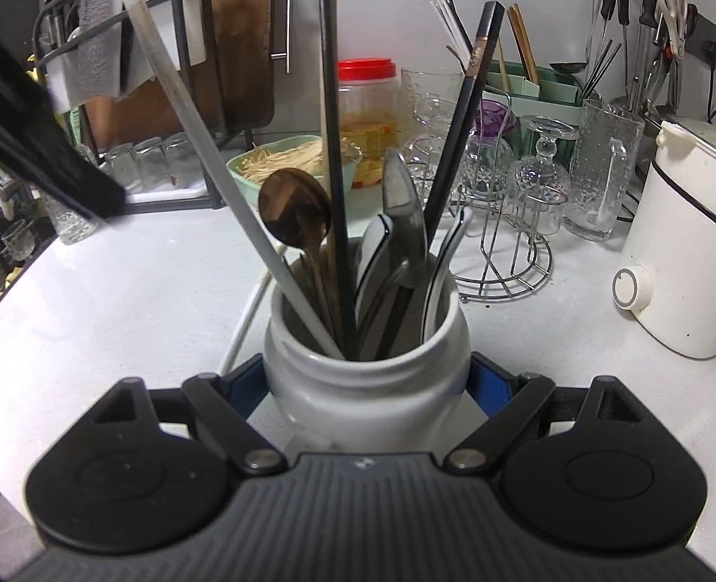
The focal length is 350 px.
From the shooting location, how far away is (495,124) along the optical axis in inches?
10.87

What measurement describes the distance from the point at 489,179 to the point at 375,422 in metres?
0.292

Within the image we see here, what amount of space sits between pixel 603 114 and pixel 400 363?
35.0cm

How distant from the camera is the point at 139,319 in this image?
28.7cm

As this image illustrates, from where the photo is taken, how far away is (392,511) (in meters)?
0.045

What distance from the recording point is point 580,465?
0.157 feet

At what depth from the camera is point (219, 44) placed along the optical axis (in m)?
0.371

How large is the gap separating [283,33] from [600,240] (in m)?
0.498

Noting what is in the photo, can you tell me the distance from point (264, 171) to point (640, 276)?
41.1 centimetres

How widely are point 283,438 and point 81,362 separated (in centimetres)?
22.0

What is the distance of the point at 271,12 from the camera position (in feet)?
1.147

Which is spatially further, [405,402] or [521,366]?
[521,366]

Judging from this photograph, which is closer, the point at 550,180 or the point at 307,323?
the point at 307,323

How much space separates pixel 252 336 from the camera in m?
0.272

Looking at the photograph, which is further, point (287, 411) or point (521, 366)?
point (521, 366)

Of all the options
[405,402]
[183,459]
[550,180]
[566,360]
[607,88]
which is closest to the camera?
[183,459]

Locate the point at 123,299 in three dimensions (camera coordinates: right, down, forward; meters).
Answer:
(-0.248, 0.013, 0.307)

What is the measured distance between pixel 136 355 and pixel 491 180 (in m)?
0.373

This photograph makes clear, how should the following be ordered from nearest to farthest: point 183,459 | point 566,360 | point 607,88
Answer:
point 183,459 → point 566,360 → point 607,88

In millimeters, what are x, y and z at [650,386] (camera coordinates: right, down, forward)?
(242, 84, 203)

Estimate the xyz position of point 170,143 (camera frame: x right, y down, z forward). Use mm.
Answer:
(-278, -212, 421)

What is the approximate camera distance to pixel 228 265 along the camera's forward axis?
0.340 m

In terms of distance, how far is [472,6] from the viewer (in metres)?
0.340
